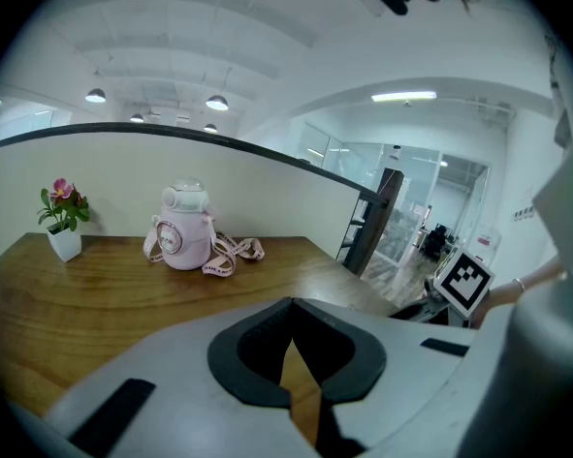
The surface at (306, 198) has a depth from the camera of 52.1 cm.
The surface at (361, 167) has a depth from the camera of 319.8 cm.
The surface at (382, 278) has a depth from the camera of 198.6 cm.
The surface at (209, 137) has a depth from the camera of 29.5 cm.
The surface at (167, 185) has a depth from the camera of 28.5 cm.
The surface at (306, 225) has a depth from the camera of 57.4 cm.
